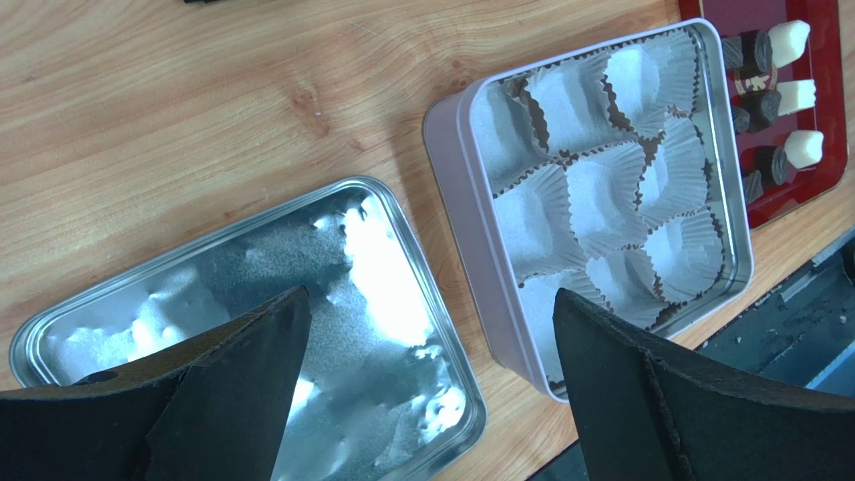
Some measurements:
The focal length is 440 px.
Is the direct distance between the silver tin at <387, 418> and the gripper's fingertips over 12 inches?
No
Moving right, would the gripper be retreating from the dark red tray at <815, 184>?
No
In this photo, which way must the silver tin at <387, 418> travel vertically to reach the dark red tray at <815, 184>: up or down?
up
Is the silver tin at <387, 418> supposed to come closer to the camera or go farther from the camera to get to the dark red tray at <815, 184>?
farther
